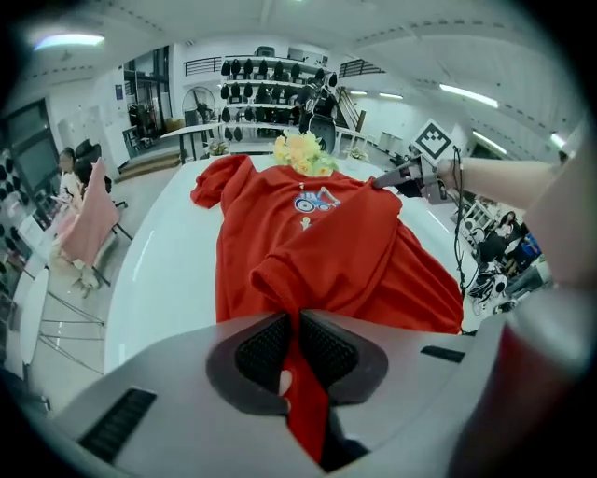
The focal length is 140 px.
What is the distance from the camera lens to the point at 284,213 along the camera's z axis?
0.229 m

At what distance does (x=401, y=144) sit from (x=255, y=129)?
195.20 inches

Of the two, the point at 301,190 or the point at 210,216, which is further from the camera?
the point at 301,190

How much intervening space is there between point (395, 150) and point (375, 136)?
1.150 metres

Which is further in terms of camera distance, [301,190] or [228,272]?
[301,190]

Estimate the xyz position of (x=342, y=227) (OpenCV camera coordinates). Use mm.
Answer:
(63, -16, 180)

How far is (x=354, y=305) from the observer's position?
0.426 feet

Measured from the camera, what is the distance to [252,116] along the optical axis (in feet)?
6.465

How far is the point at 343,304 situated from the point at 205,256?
0.599 feet

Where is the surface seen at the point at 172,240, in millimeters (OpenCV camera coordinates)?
(-195, 2, 181)

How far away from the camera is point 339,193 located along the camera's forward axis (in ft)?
0.995

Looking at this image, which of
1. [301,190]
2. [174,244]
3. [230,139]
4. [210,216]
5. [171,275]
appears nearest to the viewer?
[171,275]

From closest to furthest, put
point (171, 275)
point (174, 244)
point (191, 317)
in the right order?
point (191, 317), point (171, 275), point (174, 244)

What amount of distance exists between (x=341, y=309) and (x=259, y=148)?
10.367ft

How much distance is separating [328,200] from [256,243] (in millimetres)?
183

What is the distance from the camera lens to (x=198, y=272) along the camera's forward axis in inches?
6.23

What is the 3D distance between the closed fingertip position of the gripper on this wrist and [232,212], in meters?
0.158

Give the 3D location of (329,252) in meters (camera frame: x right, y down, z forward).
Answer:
(0.038, 0.015, 0.153)

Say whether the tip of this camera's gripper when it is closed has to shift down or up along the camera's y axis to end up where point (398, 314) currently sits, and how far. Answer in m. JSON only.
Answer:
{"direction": "down", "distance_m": 0.040}

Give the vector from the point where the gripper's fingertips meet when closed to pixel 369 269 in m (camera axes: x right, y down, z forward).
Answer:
(0.084, -0.016, 0.048)

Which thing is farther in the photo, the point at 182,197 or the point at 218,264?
the point at 182,197

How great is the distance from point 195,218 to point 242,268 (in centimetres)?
14.6

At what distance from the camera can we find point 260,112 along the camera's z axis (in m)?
2.008

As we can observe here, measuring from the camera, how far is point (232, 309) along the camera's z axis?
12.7 cm

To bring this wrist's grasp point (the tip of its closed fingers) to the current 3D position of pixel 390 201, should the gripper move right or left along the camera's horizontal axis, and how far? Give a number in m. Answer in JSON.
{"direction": "right", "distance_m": 0.188}

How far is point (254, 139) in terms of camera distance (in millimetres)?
2908

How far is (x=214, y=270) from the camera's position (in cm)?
16.3
